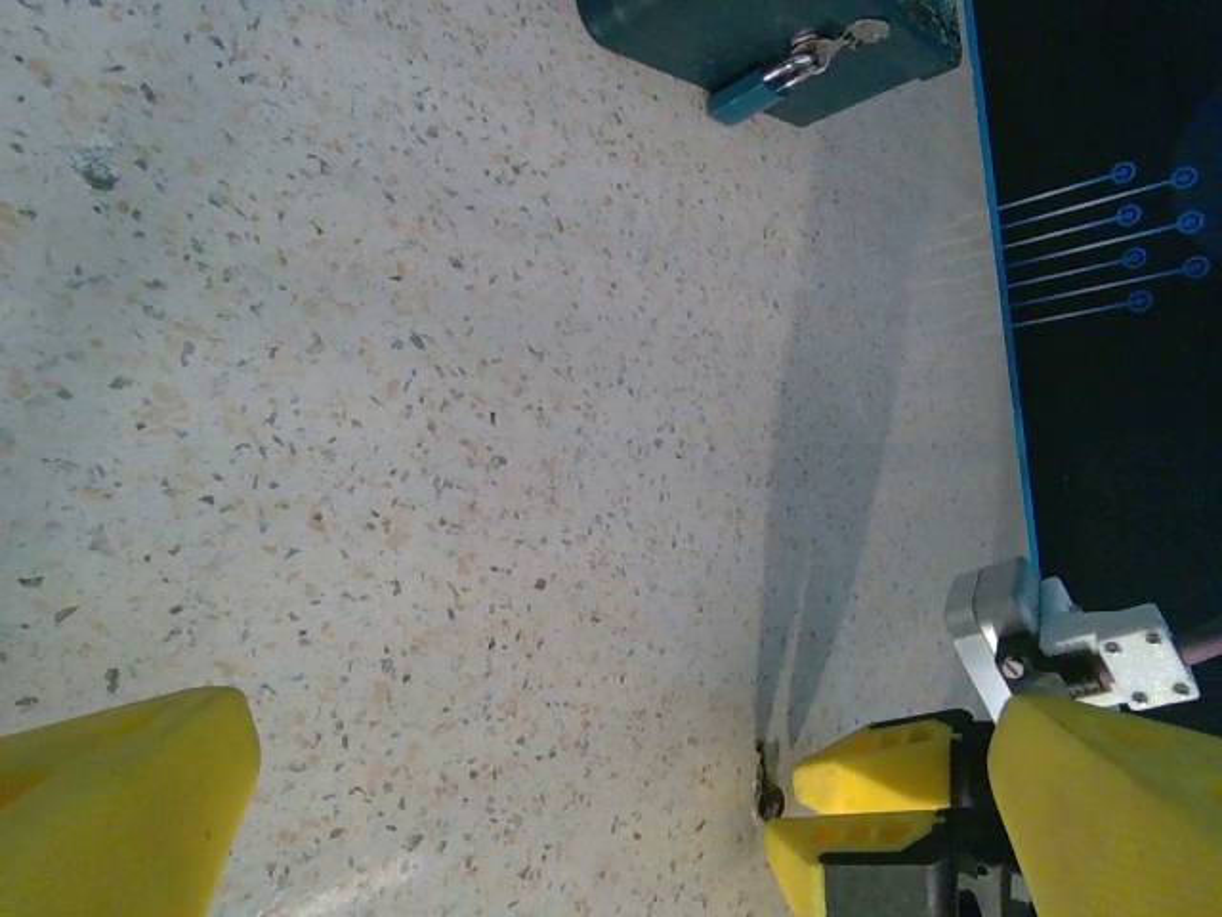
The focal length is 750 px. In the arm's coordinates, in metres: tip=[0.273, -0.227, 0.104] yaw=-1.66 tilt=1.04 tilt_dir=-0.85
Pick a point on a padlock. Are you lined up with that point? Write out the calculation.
Padlock: at (783, 79)
Going straight down, the gripper lands at: (278, 679)
Gap right in the picture: about 0.158 m
Gap up in the picture: about 0.218 m
Picture right, in the arm's axes = (cos(yaw), sin(yaw)) = (cos(-1.66), sin(-1.66)) = (-0.089, -0.996)
Picture up, in the arm's axes = (-sin(yaw), cos(yaw)) = (0.996, -0.089)
Move = gap right * picture right + gap up * picture up = 0.158 * (-0.089, -0.996) + 0.218 * (0.996, -0.089) = (0.203, -0.177) m
Goal = tip + move = (0.273, -0.227) + (0.203, -0.177) = (0.476, -0.404) m
Distance to move = sqrt(0.203^2 + (-0.177)^2) = 0.269 m
Lined up (within 0.02 m)? 0.269 >= 0.02, so no
